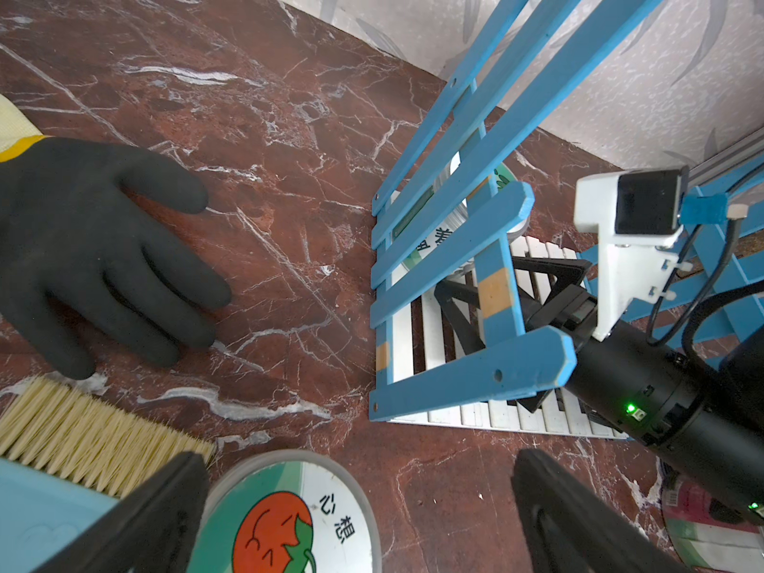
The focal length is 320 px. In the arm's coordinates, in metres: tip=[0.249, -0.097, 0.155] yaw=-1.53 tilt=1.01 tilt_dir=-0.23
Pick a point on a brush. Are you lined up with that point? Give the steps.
Brush: pixel (60, 430)
Spot straight below the gripper: (306, 466)
Offset right in the image: about -0.117 m
Offset up in the image: about 0.017 m
Image right, in the arm's axes = (cos(yaw), sin(yaw)) = (cos(-1.53), sin(-1.53)) = (0.041, -0.999)
Image up, in the arm's axes = (-sin(yaw), cos(yaw)) = (0.999, 0.041)
Move = offset right * image right + offset up * image up = -0.117 * (0.041, -0.999) + 0.017 * (0.999, 0.041) = (0.012, 0.118) m
New position = tip + move = (0.249, -0.097) + (0.012, 0.118) = (0.261, 0.021) m
Length of the move = sqrt(0.012^2 + 0.118^2) = 0.119 m
Lined up (within 0.02 m)? 0.119 >= 0.02, so no
